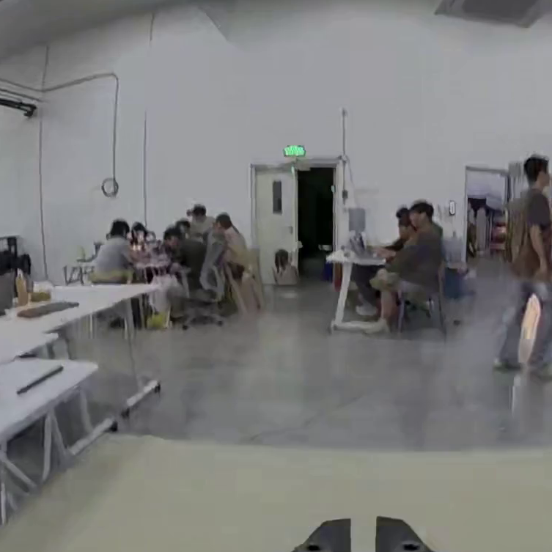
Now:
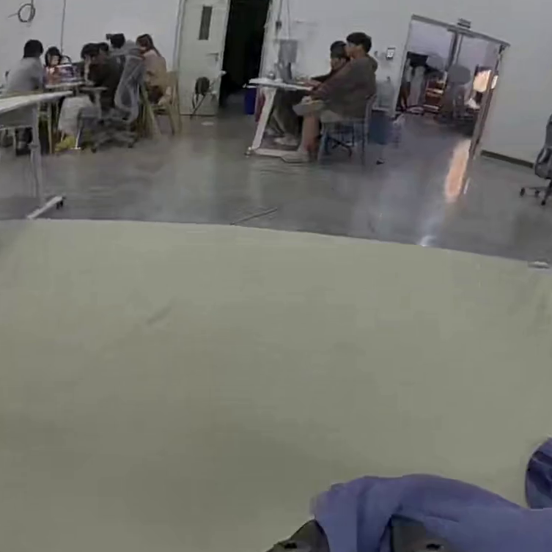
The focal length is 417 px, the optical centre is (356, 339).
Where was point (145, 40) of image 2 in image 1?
[224, 219]
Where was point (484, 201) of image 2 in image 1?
out of view
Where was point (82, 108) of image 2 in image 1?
[170, 287]
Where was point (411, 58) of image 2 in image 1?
[471, 203]
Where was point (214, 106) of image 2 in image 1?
[294, 277]
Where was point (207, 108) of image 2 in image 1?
[288, 279]
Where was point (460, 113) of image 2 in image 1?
[527, 255]
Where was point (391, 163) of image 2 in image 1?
[468, 322]
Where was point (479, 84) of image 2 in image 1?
hidden
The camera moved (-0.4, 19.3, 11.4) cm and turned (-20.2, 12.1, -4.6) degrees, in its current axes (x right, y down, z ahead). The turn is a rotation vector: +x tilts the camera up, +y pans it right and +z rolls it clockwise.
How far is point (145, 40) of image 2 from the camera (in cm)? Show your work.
Match in image 1: (224, 219)
Lens distortion: too large to triangulate
Depth ≈ 377.4 cm
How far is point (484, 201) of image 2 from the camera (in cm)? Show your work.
Match in image 1: out of view, so can't triangulate
Depth ≈ 397.7 cm
